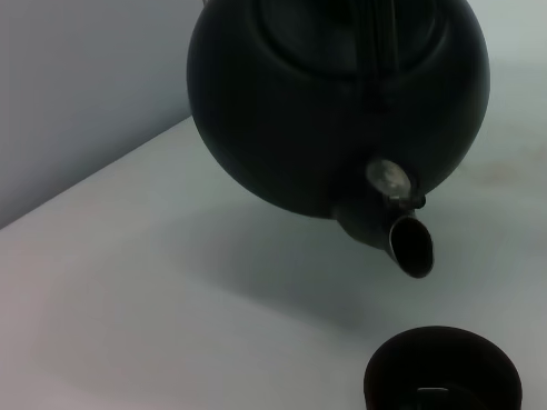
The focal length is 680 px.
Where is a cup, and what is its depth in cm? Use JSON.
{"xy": [443, 377], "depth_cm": 25.3}
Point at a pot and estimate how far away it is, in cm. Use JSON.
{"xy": [339, 88], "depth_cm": 22.6}
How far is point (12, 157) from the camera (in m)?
0.402
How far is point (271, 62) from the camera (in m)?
0.232
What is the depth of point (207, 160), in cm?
43.3
